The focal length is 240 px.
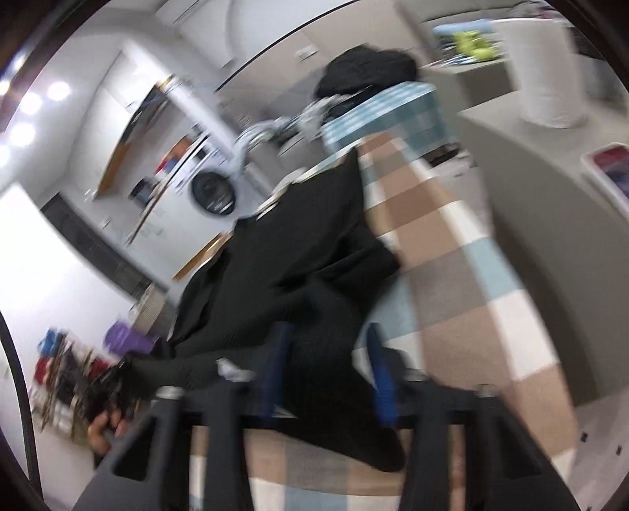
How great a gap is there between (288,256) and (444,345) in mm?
238

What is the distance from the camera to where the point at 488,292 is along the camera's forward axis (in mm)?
165

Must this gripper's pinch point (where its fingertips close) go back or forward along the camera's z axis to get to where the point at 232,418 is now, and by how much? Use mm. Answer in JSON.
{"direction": "back", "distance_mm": 69}

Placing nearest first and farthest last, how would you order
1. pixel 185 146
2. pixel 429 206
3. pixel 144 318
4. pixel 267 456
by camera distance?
pixel 267 456
pixel 429 206
pixel 144 318
pixel 185 146

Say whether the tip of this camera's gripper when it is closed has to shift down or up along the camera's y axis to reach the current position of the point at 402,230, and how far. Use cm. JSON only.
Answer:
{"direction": "up", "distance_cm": 8.4}

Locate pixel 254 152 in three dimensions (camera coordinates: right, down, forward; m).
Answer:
(-0.525, -0.894, 1.598)

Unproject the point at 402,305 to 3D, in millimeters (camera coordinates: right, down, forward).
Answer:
(73, 32, 214)

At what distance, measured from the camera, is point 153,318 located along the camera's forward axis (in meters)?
1.420

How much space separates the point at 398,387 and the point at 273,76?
2684 millimetres

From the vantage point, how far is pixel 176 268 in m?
2.724

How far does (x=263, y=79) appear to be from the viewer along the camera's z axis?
5.889ft

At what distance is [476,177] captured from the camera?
0.826m

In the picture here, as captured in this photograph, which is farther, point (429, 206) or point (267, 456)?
point (429, 206)

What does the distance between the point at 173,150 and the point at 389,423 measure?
258.0 centimetres

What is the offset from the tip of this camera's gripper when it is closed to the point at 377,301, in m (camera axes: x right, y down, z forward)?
(0.051, -0.006, 0.102)

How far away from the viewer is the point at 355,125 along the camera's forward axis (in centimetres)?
100.6

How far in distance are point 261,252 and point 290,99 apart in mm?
2274

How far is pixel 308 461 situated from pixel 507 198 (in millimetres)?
387

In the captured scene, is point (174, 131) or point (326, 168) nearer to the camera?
point (326, 168)

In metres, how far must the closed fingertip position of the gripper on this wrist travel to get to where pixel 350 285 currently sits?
0.100

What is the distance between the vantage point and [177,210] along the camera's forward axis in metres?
2.104

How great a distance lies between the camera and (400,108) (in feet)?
2.847

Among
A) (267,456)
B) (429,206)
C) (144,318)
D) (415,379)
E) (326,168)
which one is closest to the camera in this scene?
(415,379)

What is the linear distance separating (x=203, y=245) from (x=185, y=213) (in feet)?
1.488

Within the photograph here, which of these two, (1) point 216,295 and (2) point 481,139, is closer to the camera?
(2) point 481,139

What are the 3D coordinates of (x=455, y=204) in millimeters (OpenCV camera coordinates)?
(148, -75, 237)

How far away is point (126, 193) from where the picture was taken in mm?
2262
